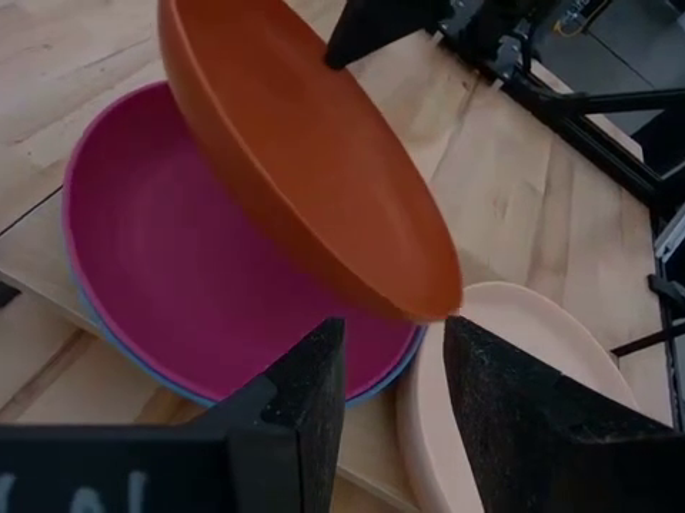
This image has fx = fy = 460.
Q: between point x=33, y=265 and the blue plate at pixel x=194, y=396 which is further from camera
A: Point x=33, y=265 is farther.
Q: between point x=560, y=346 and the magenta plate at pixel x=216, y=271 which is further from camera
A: Point x=560, y=346 is farther.
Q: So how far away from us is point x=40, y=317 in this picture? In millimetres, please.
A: I'd estimate 253 millimetres.
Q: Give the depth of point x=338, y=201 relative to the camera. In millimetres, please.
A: Around 240 millimetres.
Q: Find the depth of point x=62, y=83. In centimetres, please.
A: Around 33.6 centimetres.
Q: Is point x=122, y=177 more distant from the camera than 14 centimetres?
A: yes
